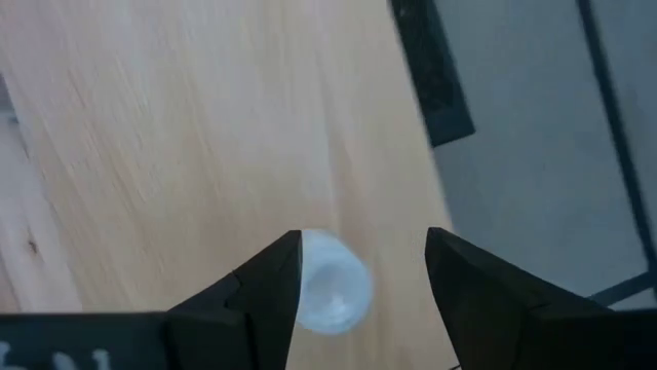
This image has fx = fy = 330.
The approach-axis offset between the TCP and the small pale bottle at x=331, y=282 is 5 cm.
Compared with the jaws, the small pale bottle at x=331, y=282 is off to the left.
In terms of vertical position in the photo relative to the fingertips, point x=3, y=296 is further down.
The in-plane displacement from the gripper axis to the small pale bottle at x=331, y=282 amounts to 1 cm left and 5 cm down.
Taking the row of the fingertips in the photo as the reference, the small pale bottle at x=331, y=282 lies below it.
